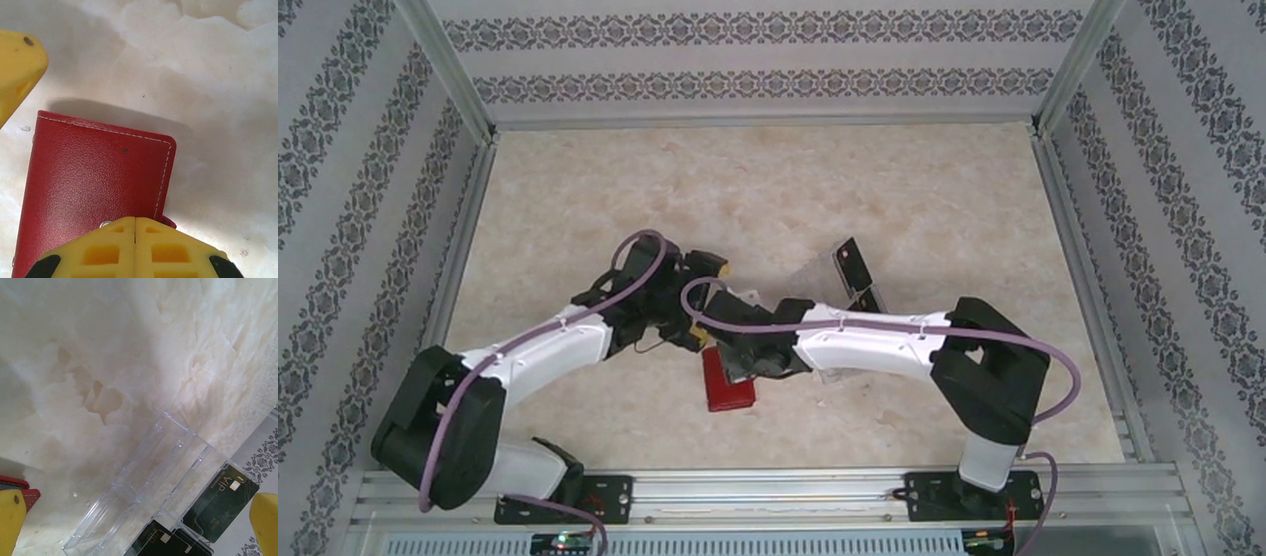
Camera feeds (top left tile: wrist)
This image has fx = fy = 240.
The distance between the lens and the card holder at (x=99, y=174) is 116 mm.
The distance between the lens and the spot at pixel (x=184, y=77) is 128 mm.
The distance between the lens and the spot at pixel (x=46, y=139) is 117 mm.
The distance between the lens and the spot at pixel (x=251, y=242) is 130 mm.
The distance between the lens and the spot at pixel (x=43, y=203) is 120 mm.
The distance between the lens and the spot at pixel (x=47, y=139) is 117 mm.
